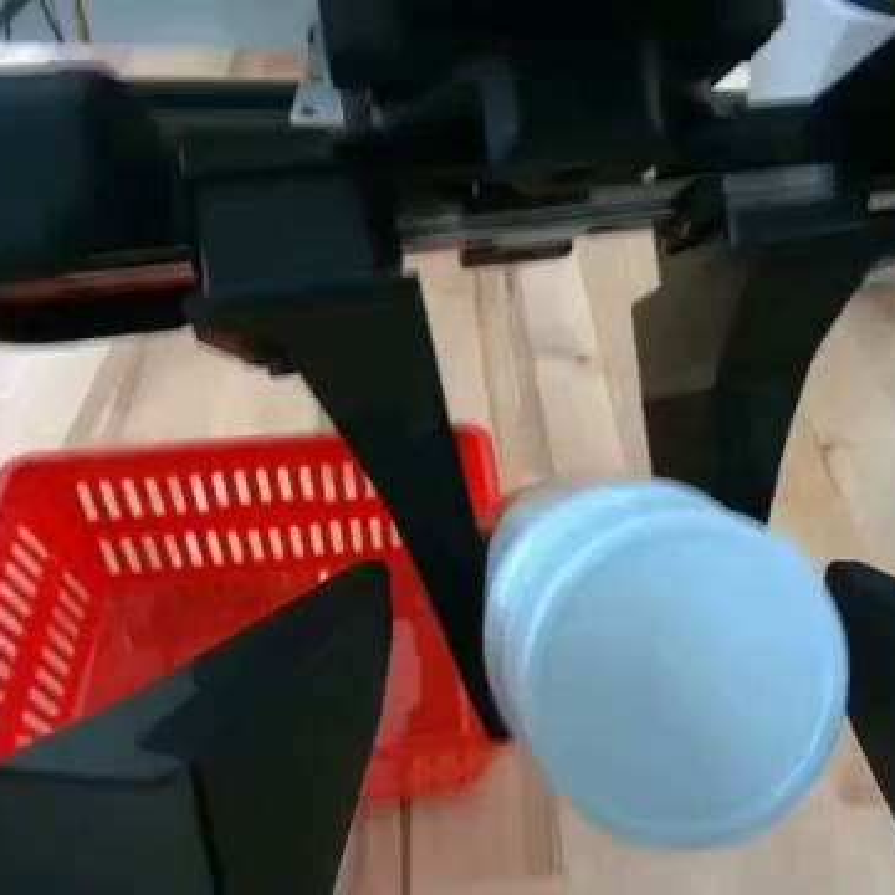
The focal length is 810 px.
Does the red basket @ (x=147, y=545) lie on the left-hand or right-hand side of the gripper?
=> Left
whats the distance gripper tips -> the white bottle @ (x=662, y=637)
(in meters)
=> Approx. 0.025 meters
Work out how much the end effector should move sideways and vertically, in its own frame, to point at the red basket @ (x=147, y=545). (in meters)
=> Left 0.147 meters and down 0.069 meters
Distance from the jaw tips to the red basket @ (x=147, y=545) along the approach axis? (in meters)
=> Approx. 0.154 meters
